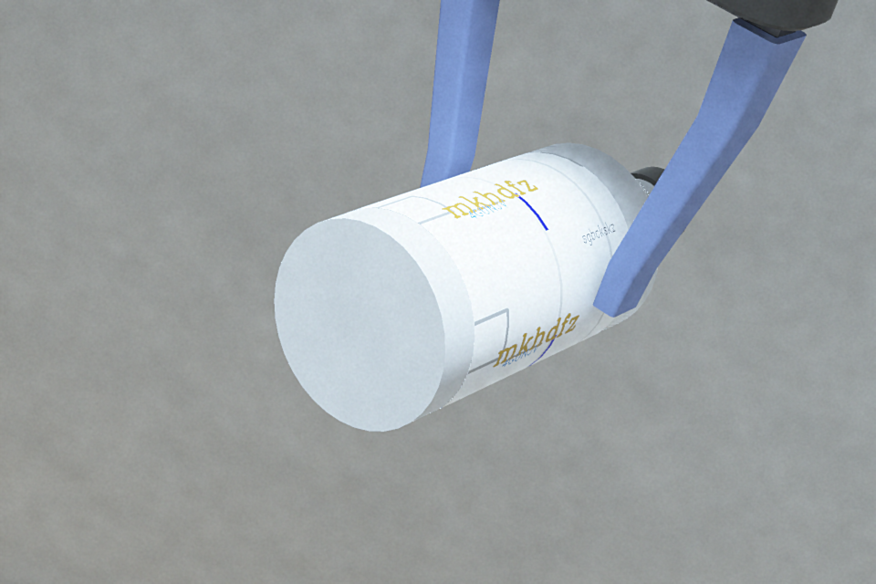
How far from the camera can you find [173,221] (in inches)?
47.36

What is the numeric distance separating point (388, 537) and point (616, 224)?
0.753m

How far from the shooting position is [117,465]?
1.481 metres

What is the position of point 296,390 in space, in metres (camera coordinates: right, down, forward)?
(-0.093, 0.064, 1.294)

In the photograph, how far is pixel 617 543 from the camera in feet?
4.183

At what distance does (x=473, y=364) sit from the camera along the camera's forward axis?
61.5cm

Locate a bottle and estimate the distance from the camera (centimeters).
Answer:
(454,283), 60.4 centimeters

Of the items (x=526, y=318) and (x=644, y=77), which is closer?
(x=526, y=318)

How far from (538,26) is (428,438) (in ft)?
1.297

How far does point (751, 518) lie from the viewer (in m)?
1.191

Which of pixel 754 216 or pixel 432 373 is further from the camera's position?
pixel 754 216

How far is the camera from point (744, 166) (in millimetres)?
965

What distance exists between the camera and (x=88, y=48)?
1.107m

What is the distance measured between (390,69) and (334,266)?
1.356 feet

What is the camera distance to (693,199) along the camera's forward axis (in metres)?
0.632

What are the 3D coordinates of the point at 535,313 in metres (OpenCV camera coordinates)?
(0.031, 0.007, 0.635)

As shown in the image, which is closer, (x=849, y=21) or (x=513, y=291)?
(x=513, y=291)

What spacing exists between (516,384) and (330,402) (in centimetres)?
55.9
